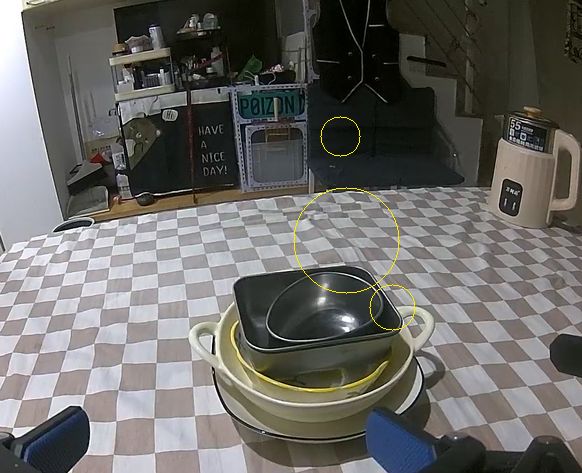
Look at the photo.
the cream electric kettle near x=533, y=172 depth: 28 in
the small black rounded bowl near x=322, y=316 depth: 15 in
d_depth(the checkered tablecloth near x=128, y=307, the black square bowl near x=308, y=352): 8 in
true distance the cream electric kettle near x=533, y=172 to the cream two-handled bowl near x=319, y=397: 26 in
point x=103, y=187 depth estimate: 93 in
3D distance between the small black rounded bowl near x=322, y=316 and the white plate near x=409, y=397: 4 in
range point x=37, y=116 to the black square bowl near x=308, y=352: 85 in
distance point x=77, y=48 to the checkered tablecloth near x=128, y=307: 92 in
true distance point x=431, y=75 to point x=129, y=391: 97 in
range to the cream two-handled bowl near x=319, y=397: 12 in
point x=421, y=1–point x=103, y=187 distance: 87 in
